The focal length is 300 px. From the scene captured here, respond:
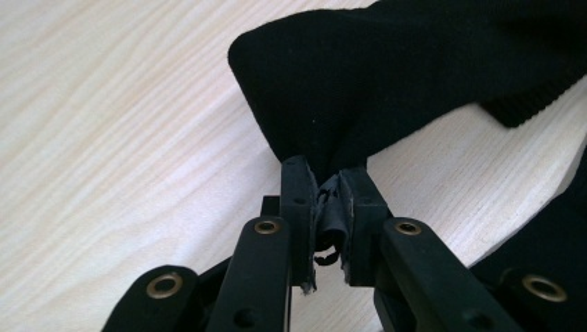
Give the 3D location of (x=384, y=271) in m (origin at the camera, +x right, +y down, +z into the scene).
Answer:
(0.022, 0.026, 0.074)

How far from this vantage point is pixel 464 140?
0.533 ft

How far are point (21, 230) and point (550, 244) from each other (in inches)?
10.54

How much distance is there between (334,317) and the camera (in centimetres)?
13.8

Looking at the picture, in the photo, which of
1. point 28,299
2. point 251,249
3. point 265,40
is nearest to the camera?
point 251,249

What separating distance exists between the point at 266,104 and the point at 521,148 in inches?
5.67

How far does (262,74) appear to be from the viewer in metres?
0.095

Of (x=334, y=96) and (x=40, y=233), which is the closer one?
(x=334, y=96)

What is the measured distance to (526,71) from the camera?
15.7cm

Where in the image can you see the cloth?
(386, 76)

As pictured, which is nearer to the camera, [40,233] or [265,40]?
[265,40]

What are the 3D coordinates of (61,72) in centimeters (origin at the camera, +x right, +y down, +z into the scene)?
(-15.4, -6.2, 19.7)

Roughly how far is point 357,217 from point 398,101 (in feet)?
0.189

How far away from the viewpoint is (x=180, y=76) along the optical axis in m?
0.190

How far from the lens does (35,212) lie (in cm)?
16.5

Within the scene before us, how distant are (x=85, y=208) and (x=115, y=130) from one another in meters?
0.048

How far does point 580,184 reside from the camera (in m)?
0.147

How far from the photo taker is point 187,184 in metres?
0.165
